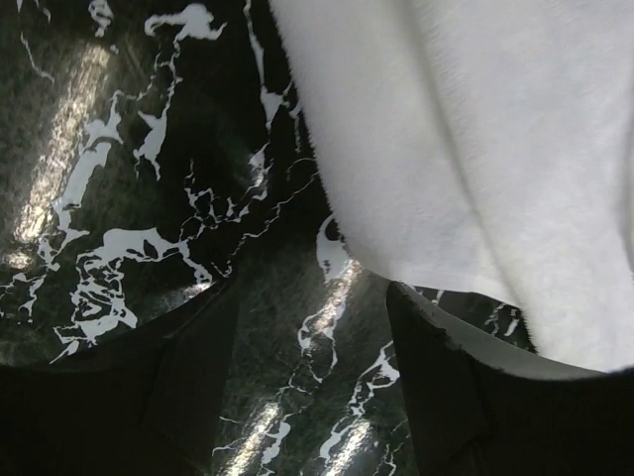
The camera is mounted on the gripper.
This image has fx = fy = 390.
<question>The spot at [40, 360] is how far from the camera? Tell me briefly.</question>
<answer>Close to 14.6 centimeters.</answer>
<question>Depth reading at the spot at [257, 449]? Tell me briefly.</question>
<answer>Depth: 20.0 centimeters.</answer>
<question>Tell me how far into the scene the spot at [57, 275] sits, measured from the camera. Tell me briefly.</question>
<answer>About 13.6 centimeters.</answer>
<question>Work out whether the spot at [372, 437] or the spot at [94, 164] is the more distant one. Tell me briefly.</question>
<answer>That would be the spot at [372, 437].</answer>
<question>What's the as-the-crow-flies distance from the spot at [57, 275] to the spot at [257, 449]? Tell me briefly.</question>
<answer>About 13.1 centimeters apart.</answer>
<question>What depth does the camera see the spot at [7, 129] at? Tell me briefly.</question>
<answer>Around 11.6 centimeters.</answer>
